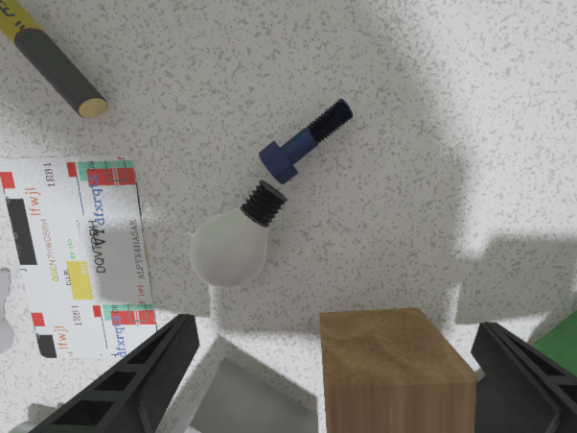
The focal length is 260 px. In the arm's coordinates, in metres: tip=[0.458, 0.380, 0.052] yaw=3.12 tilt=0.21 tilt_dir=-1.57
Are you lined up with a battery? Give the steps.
Battery: at (50, 60)
Going straight down, the gripper lands at: (332, 315)
Gap right in the image ≈ -0.098 m
Gap up in the image ≈ 0.093 m
Image right, in the arm's axes = (cos(yaw), sin(yaw)) = (cos(3.12), sin(3.12)) = (-1.000, 0.022)
Image up, in the arm's axes = (-sin(yaw), cos(yaw)) = (-0.022, -1.000)
Move = gap right × image right + gap up × image up = -0.098 × (-1.000, 0.022) + 0.093 × (-0.022, -1.000) = (0.096, -0.095) m
Goal = tip + move = (0.458, 0.380) + (0.096, -0.095) = (0.554, 0.285) m
Length of the move = √(0.096² + (-0.095)²) = 0.135 m
Lined up (within 0.02 m)? 0.135 ≥ 0.02, so no
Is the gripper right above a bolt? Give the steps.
Bolt: at (303, 142)
Going straight down, the gripper lands at: (332, 315)
Gap right in the image ≈ -0.013 m
Gap up in the image ≈ 0.068 m
Image right, in the arm's axes = (cos(yaw), sin(yaw)) = (cos(3.12), sin(3.12)) = (-1.000, 0.022)
Image up, in the arm's axes = (-sin(yaw), cos(yaw)) = (-0.022, -1.000)
Move = gap right × image right + gap up × image up = -0.013 × (-1.000, 0.022) + 0.068 × (-0.022, -1.000) = (0.012, -0.068) m
Goal = tip + move = (0.458, 0.380) + (0.012, -0.068) = (0.470, 0.312) m
Length of the move = √(0.012² + (-0.068)²) = 0.069 m
Lined up (within 0.02 m)? 0.069 ≥ 0.02, so no
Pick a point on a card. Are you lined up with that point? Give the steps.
Card: at (80, 252)
Going straight down, the gripper lands at: (332, 315)
Gap right in the image ≈ -0.105 m
Gap up in the image ≈ 0.024 m
Image right, in the arm's axes = (cos(yaw), sin(yaw)) = (cos(3.12), sin(3.12)) = (-1.000, 0.022)
Image up, in the arm's axes = (-sin(yaw), cos(yaw)) = (-0.022, -1.000)
Move = gap right × image right + gap up × image up = -0.105 × (-1.000, 0.022) + 0.024 × (-0.022, -1.000) = (0.104, -0.026) m
Goal = tip + move = (0.458, 0.380) + (0.104, -0.026) = (0.562, 0.354) m
Length of the move = √(0.104² + (-0.026)²) = 0.107 m
Lined up (within 0.02 m)? 0.107 ≥ 0.02, so no
